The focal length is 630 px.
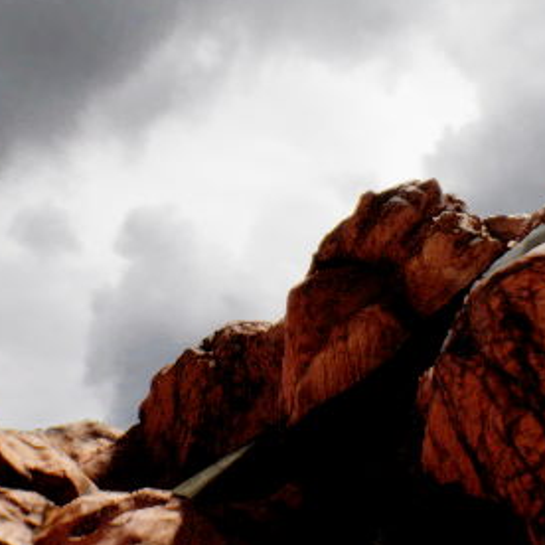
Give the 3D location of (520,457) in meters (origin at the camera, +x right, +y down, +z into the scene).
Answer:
(4.14, 2.94, 11.56)

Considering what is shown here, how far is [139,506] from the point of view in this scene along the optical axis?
70.8 ft

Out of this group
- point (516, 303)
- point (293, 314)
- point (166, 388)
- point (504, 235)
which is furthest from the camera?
point (504, 235)

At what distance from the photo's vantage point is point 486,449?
12.5 m

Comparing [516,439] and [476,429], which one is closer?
[516,439]

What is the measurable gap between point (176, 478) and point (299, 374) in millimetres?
16730

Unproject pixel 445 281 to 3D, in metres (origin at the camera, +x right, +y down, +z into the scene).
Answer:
(6.74, 0.14, 25.46)

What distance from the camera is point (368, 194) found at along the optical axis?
30.4 m

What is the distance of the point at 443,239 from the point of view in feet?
82.7

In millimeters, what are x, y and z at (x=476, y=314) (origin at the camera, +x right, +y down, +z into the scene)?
(4253, 757, 13736)

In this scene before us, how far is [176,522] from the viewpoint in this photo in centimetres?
1915

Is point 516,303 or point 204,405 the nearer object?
point 516,303

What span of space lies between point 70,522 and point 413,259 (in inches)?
608

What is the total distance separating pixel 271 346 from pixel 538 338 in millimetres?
35674

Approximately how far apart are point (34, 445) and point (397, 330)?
16.2 metres

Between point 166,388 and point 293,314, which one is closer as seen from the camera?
point 293,314

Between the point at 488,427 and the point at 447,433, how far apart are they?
1.84 metres

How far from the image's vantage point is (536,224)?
2380cm

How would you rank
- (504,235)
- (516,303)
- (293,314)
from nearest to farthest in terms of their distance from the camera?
(516,303) → (293,314) → (504,235)

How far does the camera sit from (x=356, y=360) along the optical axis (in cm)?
2783

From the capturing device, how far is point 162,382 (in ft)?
174

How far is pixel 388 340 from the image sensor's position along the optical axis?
2742 centimetres

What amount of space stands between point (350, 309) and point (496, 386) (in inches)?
679
